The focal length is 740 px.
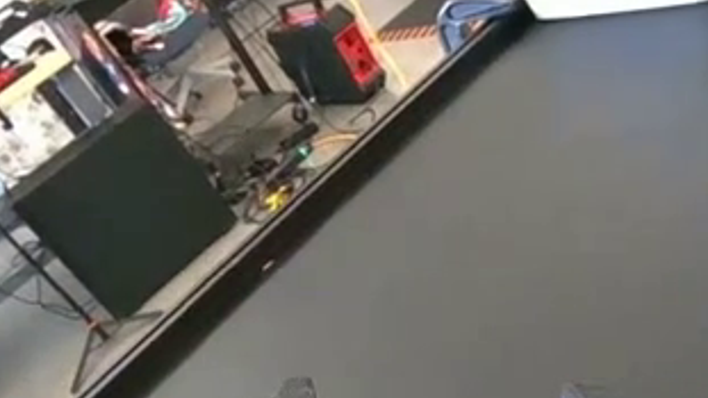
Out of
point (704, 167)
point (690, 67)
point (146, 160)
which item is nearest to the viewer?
point (704, 167)

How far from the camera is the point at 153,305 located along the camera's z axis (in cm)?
298.5

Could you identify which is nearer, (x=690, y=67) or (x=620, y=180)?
(x=620, y=180)

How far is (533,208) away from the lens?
416 mm

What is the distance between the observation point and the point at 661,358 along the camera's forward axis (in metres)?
0.285

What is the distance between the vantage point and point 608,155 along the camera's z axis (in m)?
0.420

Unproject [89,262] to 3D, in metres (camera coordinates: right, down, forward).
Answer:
(-1.043, 0.257, 2.934)

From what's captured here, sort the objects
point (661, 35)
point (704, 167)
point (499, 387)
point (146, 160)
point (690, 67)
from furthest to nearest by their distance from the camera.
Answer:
point (146, 160), point (661, 35), point (690, 67), point (704, 167), point (499, 387)

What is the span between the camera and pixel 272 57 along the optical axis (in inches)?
158.67

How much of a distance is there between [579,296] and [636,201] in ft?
0.227

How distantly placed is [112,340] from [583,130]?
276.5 centimetres

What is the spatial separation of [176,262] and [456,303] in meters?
2.820

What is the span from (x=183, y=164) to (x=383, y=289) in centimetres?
271.2

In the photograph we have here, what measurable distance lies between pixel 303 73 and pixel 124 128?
3.303 ft

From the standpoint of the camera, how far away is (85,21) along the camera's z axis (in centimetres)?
329.8

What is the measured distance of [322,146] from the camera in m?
3.351

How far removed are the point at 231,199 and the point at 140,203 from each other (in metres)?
0.481

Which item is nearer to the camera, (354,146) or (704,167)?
(704,167)

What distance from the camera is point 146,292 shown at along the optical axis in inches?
119.84

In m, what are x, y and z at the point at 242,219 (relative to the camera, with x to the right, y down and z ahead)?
(-0.475, 0.094, 3.183)

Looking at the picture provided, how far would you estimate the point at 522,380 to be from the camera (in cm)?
31.4

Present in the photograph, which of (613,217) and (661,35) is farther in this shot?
(661,35)

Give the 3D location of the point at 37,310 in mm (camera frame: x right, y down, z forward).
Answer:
(-1552, 551, 3614)
